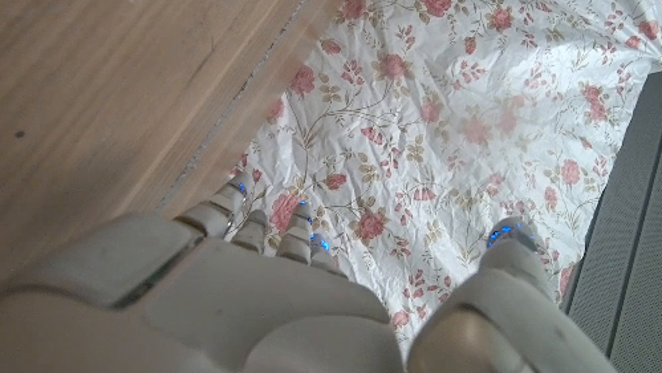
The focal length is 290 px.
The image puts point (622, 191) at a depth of 1464 mm.
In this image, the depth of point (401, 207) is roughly 663 mm.
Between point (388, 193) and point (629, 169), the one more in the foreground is point (388, 193).
